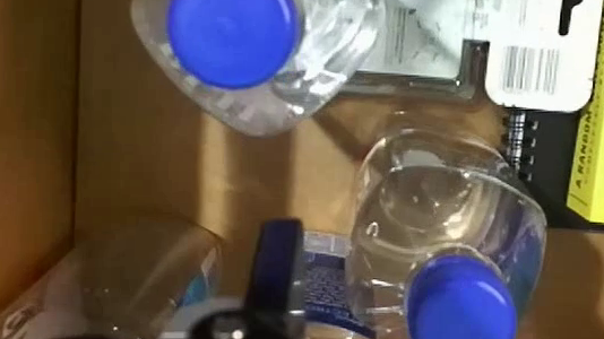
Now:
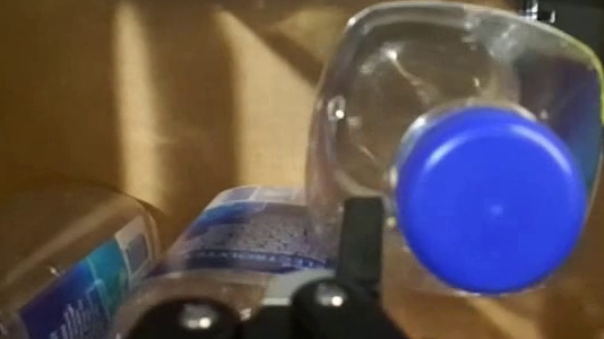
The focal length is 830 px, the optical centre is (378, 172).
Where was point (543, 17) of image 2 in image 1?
[526, 136]
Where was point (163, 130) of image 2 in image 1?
[232, 180]
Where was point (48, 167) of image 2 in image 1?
[142, 201]
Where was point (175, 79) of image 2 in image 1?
[246, 143]
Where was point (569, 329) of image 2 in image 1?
out of view
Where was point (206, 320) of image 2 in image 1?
on the gripper
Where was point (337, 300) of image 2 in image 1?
on the gripper
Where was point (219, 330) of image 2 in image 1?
on the gripper
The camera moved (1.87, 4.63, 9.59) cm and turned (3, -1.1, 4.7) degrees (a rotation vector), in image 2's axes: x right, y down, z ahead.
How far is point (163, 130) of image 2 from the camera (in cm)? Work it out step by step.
In image 1: (232, 180)
Lens distortion: small
Corrected for the turn = (232, 180) rotated by (-3, 1.1, -4.7) degrees = (251, 235)
Parallax in y = 235 - 130 = 105 px
Pixels from centre = 235 - 172 = 63 px
Depth = (focal length * move down - pixels from centre * move ahead) / parallax = (830 * 4.63 - 63 * 9.59) / 105 = (3842.9 - 604.17) / 105 = 3238.73 / 105 = 30.8 cm
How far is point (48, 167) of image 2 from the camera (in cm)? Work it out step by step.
In image 1: (142, 201)
Lens distortion: small
Corrected for the turn = (142, 201) rotated by (-3, 1.1, -4.7) degrees = (163, 263)
Parallax in x = 163 - 48 = 115 px
Pixels from centre = 163 - 378 = -215 px
Depth = (focal length * move right - pixels from centre * move ahead) / parallax = (830 * 1.87 - (-215) * 9.59) / 115 = (1552.1 - (-2061.85)) / 115 = 3613.95 / 115 = 31.4 cm
